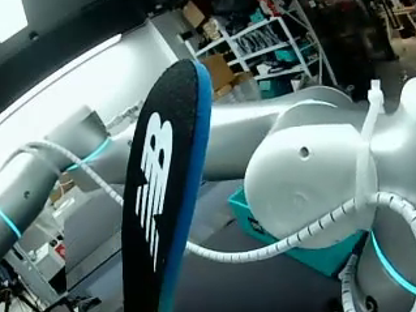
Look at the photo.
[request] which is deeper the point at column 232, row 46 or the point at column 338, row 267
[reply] The point at column 232, row 46 lies farther out.
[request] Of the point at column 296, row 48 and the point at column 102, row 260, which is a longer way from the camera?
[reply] The point at column 296, row 48 is farther.
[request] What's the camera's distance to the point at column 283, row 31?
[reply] Roughly 10.6ft.
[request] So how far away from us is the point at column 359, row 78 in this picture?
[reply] 11.7ft, roughly.
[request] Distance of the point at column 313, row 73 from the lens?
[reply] I'd estimate 11.1ft.
